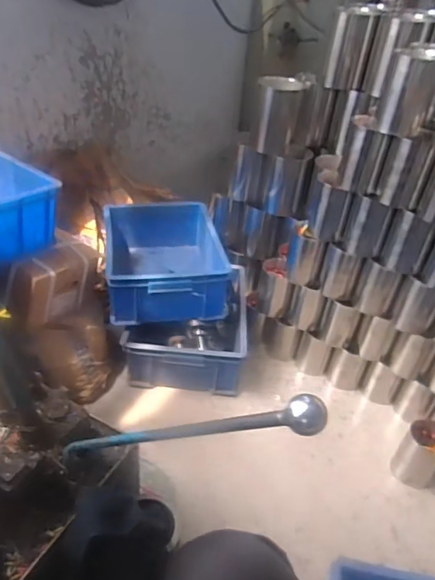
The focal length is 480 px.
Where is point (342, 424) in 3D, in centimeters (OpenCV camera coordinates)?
(28.8, 31.2, 110.3)

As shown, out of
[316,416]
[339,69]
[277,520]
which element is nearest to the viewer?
[316,416]

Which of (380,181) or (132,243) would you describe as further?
(132,243)

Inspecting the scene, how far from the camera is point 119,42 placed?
143.1cm

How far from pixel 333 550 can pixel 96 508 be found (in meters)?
0.547

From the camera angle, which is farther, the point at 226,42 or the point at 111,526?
the point at 226,42

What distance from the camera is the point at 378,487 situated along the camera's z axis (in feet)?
3.266

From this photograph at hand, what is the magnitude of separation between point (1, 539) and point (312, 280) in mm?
806

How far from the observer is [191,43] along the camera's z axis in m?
1.710

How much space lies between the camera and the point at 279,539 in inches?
35.89

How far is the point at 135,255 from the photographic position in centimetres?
133.9

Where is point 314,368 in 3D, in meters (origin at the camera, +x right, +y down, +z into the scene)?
(0.246, 0.200, 1.218)

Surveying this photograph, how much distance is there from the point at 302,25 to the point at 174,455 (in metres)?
1.774

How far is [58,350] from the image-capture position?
994 millimetres

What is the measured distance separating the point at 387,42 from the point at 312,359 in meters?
0.734

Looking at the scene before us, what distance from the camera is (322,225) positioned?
105.9 cm

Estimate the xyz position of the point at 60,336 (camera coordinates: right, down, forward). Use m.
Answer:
(-0.336, 0.100, 0.998)

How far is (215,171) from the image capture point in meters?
2.201

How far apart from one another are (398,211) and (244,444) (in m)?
0.563

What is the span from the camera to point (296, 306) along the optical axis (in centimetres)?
117.6

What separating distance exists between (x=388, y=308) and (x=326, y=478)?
387 millimetres

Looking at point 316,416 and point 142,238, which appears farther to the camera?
point 142,238

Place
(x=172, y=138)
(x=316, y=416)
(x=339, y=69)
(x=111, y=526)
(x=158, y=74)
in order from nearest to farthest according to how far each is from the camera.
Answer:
(x=316, y=416), (x=111, y=526), (x=339, y=69), (x=158, y=74), (x=172, y=138)
